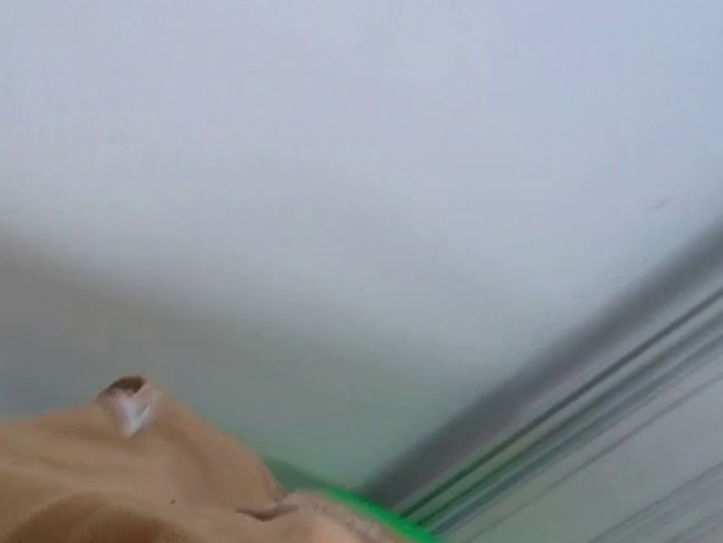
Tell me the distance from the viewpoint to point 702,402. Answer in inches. ~35.5 in
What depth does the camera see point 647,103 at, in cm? ~76.4 cm
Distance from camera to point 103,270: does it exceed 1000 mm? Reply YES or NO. NO
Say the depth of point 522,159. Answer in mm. ~755 mm
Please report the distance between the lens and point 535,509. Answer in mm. ~966 mm
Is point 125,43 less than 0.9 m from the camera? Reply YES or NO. YES
